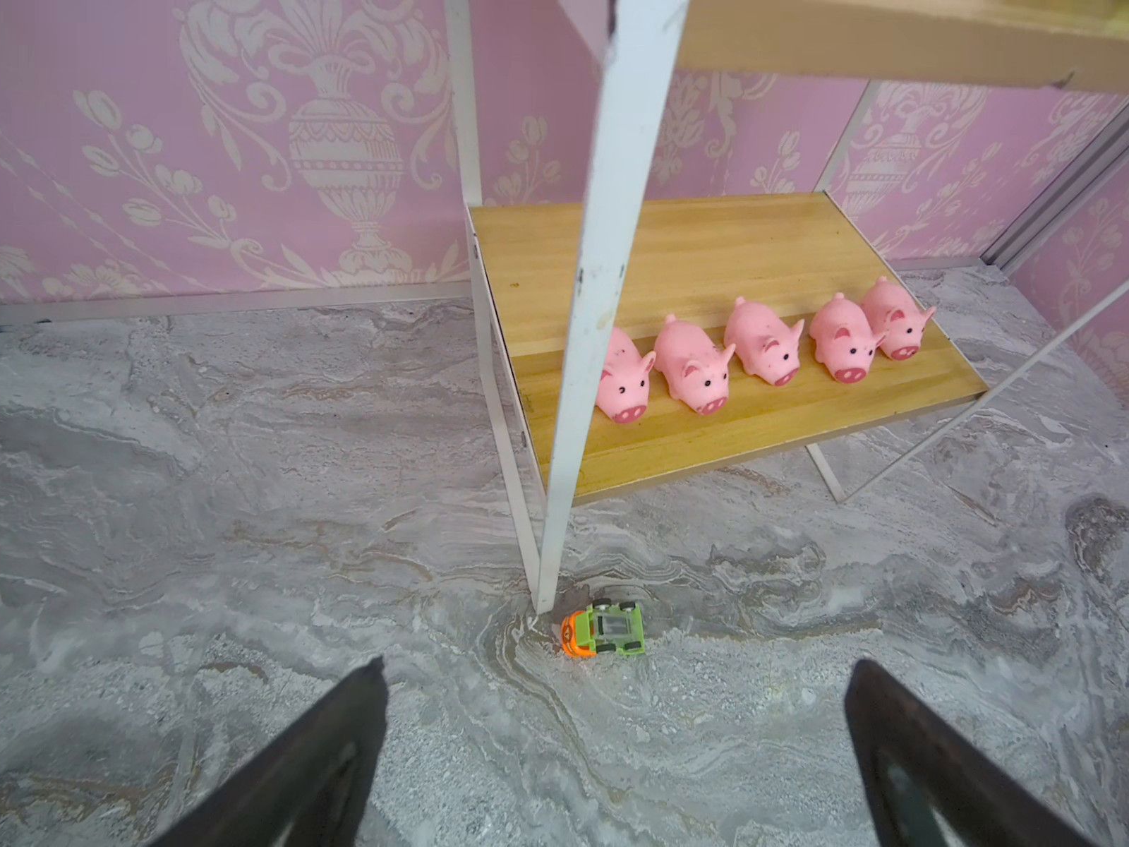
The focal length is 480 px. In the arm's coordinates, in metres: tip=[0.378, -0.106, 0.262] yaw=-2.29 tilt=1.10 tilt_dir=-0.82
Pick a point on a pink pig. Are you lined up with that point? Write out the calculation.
Pink pig: pixel (765, 342)
Spot straight below the gripper: (536, 748)
Offset right in the image ~ 0.094 m
Offset up in the image ~ 0.163 m
Image right, in the arm's axes = (cos(yaw), sin(yaw)) = (cos(-2.29), sin(-2.29)) = (-0.659, -0.752)
Image up, in the arm's axes = (-sin(yaw), cos(yaw)) = (0.752, -0.659)
Move = offset right * image right + offset up * image up = 0.094 * (-0.659, -0.752) + 0.163 * (0.752, -0.659) = (0.061, -0.178) m
New position = tip + move = (0.378, -0.106) + (0.061, -0.178) = (0.439, -0.284) m
Length of the move = sqrt(0.061**2 + (-0.178)**2) = 0.188 m
Lined up (within 0.02 m)? 0.188 >= 0.02, so no
